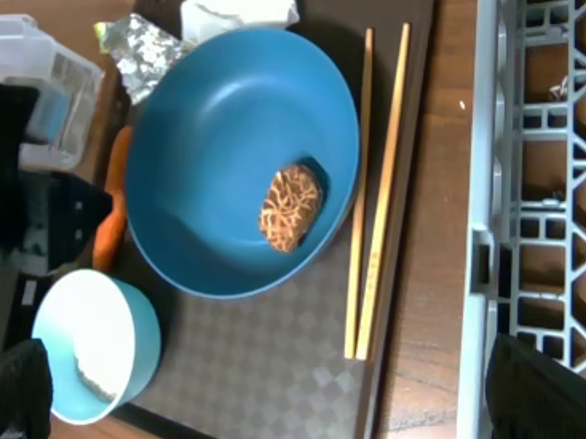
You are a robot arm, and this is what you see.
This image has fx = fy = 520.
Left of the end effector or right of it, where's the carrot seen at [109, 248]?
left
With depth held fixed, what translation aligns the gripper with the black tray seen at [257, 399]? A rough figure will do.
1 cm to the left / 23 cm down
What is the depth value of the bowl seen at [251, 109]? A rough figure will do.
43 cm
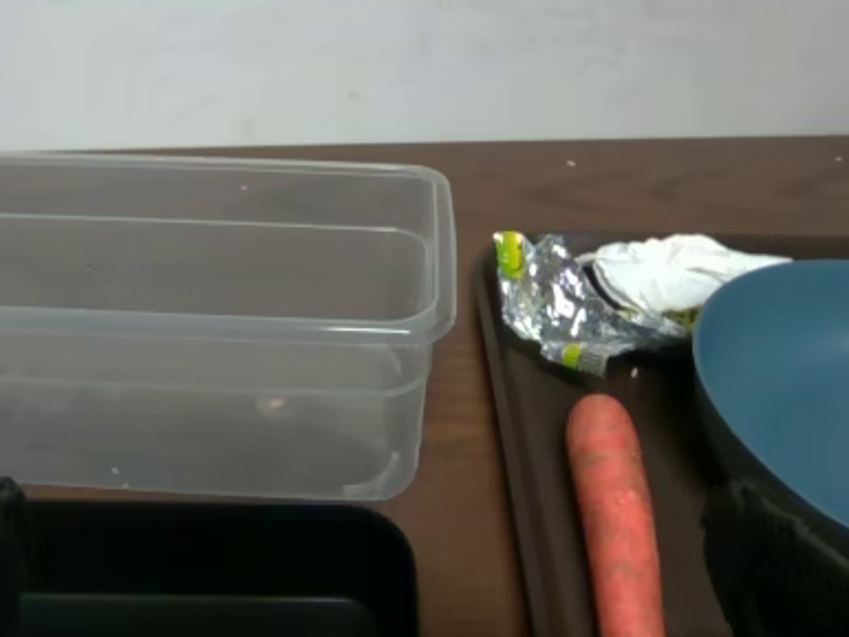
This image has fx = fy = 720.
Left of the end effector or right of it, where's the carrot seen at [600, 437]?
right
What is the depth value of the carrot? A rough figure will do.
29 cm
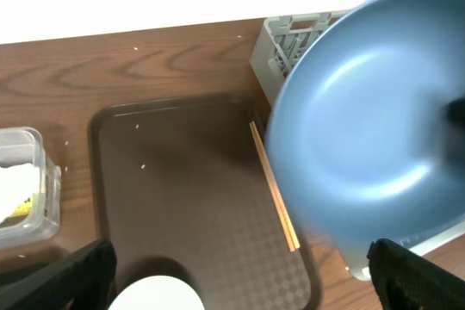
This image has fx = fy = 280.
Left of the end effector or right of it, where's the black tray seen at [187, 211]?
left
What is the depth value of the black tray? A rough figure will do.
44 cm
